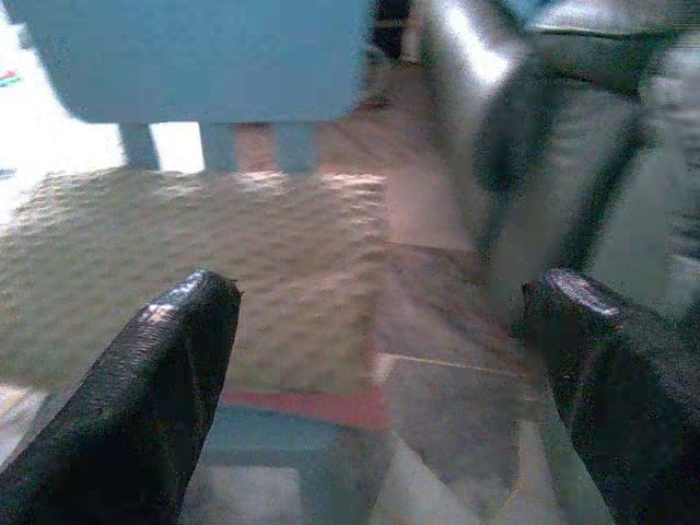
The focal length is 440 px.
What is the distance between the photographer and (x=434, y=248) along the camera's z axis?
963 mm

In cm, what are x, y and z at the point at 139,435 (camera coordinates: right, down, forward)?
(-3.0, 2.4, 6.1)

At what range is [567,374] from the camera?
0.087 meters

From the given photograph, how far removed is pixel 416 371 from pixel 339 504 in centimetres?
30.4

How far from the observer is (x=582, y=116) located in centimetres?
48.6

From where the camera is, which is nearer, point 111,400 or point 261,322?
point 111,400

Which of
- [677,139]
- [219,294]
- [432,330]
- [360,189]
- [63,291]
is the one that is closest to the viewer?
[219,294]

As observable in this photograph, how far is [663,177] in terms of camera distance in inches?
12.61

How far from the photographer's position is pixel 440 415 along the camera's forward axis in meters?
0.710

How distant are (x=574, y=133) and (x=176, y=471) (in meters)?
0.541

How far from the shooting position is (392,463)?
655 millimetres

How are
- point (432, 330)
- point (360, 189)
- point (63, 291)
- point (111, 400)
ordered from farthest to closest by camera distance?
1. point (432, 330)
2. point (360, 189)
3. point (63, 291)
4. point (111, 400)

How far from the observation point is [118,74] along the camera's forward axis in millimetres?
453

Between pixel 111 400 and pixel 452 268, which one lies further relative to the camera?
pixel 452 268

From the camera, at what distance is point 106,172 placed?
1.574ft

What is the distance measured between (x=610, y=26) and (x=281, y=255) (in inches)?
14.39

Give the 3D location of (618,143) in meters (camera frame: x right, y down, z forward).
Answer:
(0.255, -0.113, 0.434)

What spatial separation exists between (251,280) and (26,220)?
24.9 centimetres

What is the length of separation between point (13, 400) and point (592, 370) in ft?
2.982

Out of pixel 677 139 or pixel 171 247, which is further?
pixel 171 247

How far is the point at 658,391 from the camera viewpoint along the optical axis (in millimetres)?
63

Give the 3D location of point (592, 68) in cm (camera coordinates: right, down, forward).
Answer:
(23.5, -19.0, 44.4)

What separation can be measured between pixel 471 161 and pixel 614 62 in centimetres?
29.4
